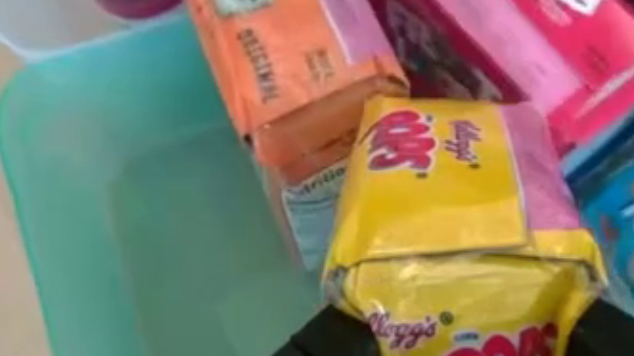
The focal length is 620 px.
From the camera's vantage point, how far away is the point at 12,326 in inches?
9.89

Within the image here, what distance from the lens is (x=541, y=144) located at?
0.327 ft

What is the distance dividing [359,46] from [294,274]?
132 millimetres

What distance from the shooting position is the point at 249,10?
0.143m

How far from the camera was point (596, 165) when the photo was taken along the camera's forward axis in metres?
0.164

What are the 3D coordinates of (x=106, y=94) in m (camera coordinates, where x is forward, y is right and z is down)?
(0.230, -0.072, -0.029)

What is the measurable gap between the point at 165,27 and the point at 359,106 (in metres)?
0.099

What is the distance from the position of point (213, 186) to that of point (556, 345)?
0.198 meters

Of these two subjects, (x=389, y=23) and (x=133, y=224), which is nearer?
(x=389, y=23)

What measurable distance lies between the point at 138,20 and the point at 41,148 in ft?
0.174

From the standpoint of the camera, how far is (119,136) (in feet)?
0.847

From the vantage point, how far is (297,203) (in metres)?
0.154

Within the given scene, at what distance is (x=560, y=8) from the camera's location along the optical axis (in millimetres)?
140

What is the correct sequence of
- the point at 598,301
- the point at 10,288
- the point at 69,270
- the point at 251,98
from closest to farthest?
the point at 598,301 < the point at 251,98 < the point at 69,270 < the point at 10,288

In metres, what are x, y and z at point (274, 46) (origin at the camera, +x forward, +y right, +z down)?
(0.140, -0.009, -0.029)

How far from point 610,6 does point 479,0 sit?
0.103ft

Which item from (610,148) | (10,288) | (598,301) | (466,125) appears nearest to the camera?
(598,301)

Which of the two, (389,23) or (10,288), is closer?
(389,23)

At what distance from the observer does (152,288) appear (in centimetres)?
25.2

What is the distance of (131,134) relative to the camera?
0.260m

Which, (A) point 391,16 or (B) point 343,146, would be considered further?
(A) point 391,16

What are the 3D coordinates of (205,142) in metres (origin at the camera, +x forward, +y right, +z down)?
(0.269, -0.045, -0.015)

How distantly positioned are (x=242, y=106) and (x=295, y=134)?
1.3 centimetres
